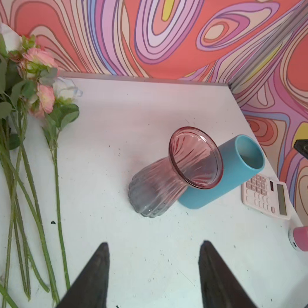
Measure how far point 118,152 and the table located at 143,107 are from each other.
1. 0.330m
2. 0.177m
2.
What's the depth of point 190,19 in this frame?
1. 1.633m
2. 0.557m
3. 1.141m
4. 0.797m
2.
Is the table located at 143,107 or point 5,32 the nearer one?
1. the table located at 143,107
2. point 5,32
2.
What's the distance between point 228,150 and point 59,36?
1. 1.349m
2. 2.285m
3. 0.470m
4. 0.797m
3.
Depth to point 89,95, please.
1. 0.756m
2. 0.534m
2.
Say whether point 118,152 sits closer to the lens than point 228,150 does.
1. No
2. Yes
1.
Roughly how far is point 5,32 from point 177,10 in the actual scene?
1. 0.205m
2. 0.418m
2.
